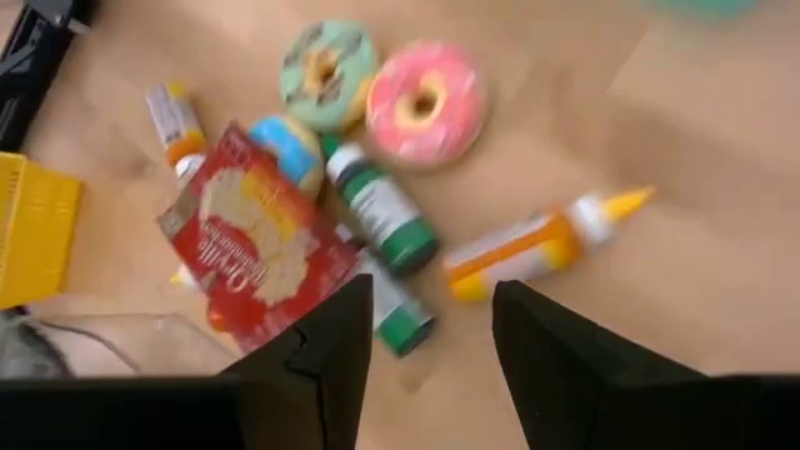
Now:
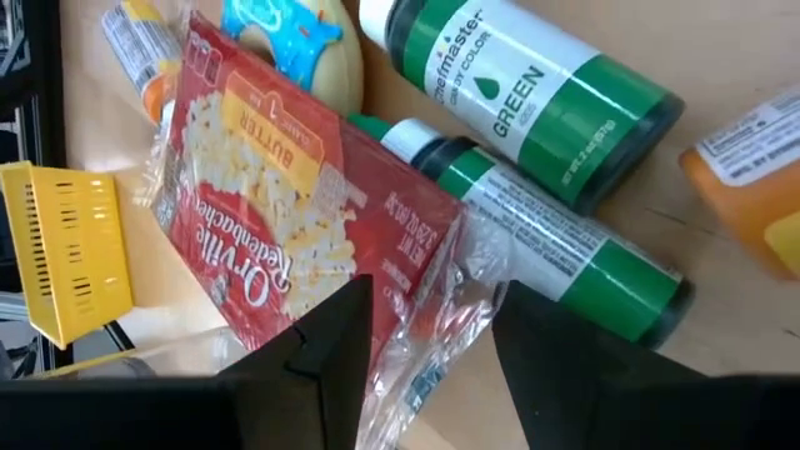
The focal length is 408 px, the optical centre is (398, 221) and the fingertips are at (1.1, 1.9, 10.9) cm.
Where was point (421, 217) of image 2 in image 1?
[343, 257]
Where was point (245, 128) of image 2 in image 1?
[256, 195]
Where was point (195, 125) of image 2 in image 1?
[219, 182]
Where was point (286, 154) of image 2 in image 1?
[279, 215]
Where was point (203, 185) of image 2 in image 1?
[214, 217]
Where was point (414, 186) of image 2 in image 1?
[342, 245]
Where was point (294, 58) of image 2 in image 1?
[292, 169]
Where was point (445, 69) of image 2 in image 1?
[359, 205]
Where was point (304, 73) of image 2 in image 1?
[296, 178]
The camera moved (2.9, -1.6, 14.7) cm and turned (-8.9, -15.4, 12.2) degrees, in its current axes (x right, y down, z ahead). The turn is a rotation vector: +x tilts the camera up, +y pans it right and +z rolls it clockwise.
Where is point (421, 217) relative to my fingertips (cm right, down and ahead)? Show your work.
Match in image 1: (343, 257)
Lens distortion: small
Without the rotation = (343, 257) rotated by (8.9, 15.4, -12.2) degrees = (455, 193)
Parallax in x = 455 − 421 = 34 px
Pixels from centre = 455 − 398 = 57 px
Depth = (focal length × move right − pixels from centre × move ahead) ÷ parallax = (408 × 2.9 − 57 × 14.7) ÷ 34 = (1183.2 − 837.9) ÷ 34 = 345.3 ÷ 34 = 10.2 cm
Right of the camera = (x − centre x) × depth ÷ focal length = (421 − 398) × 10.2 ÷ 408 = 0.6 cm
Down from the camera = (y − centre y) × depth ÷ focal length = (217 − 221) × 10.2 ÷ 408 = -0.1 cm
Offset = (right, down, depth) − fingertips = (0.6, -0.1, 10.2) − (1.1, 1.9, 10.9) = (-0.5, -2.0, -0.7) cm
Between the fingers? no
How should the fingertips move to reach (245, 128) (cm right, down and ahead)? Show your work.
Match in image 1: (256, 195)
Lens distortion: small
Without the rotation = (256, 195) rotated by (8.9, 15.4, -12.2) degrees = (360, 152)
Parallax in x = 360 − 245 = 115 px
Pixels from centre = 360 − 398 = -38 px
Depth = (focal length × move right − pixels from centre × move ahead) ÷ parallax = (408 × 2.9 − (-38) × 14.7) ÷ 115 = (1183.2 − (-558.6)) ÷ 115 = 1741.8 ÷ 115 = 15.1 cm
Right of the camera = (x − centre x) × depth ÷ focal length = (245 − 398) × 15.1 ÷ 408 = -5.7 cm
Down from the camera = (y − centre y) × depth ÷ focal length = (128 − 221) × 15.1 ÷ 408 = -3.4 cm
Offset = (right, down, depth) − fingertips = (-5.7, -3.4, 15.1) − (1.1, 1.9, 10.9) = (-6.8, -5.3, 4.2) cm
Between the fingers? no
